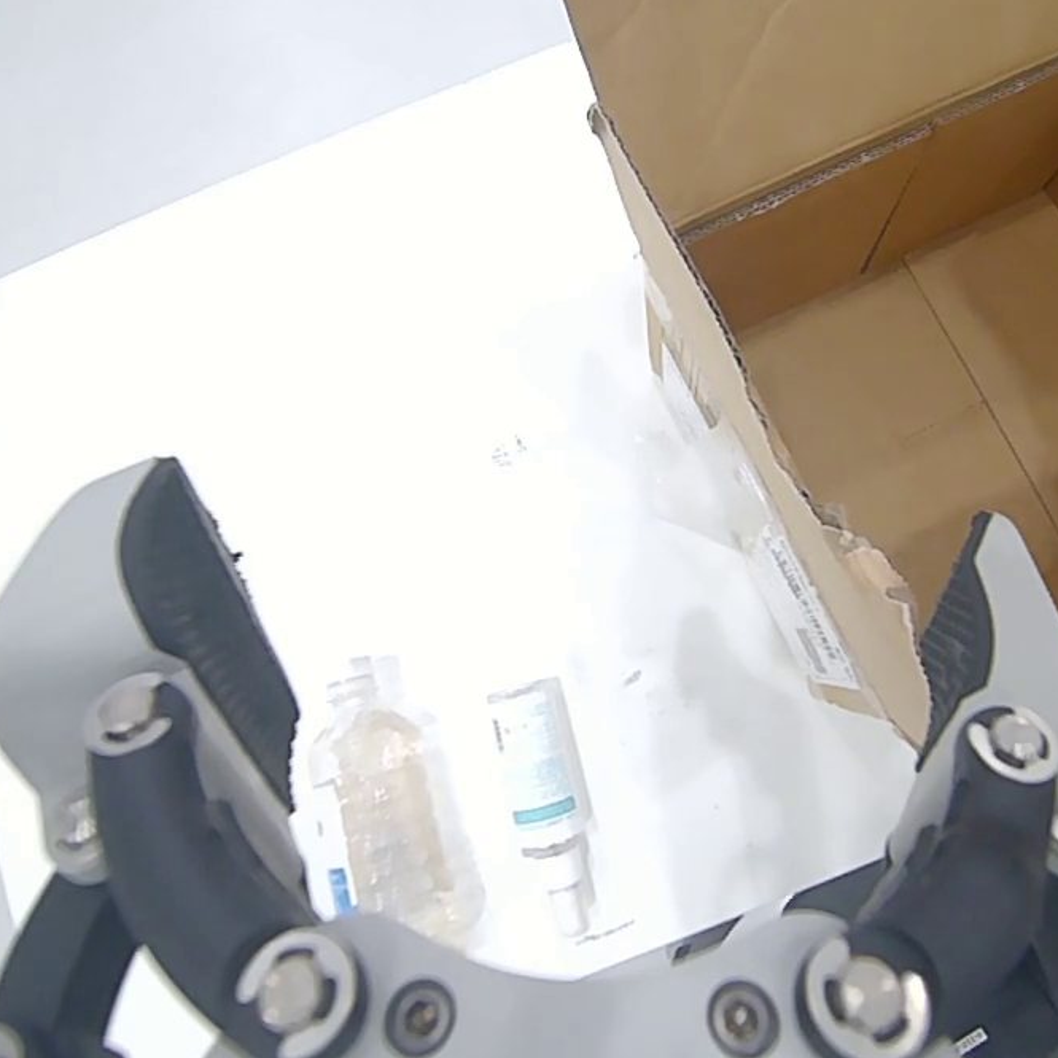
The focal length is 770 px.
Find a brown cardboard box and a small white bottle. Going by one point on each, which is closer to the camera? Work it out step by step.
Brown cardboard box: pixel (982, 221), depth ≈ 50.0 cm
Small white bottle: pixel (530, 718), depth ≈ 43.9 cm
Depths: 43.9 < 50.0
Closer to the camera: small white bottle
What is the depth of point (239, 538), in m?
0.509
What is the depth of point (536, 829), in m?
0.426
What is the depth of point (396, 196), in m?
0.549
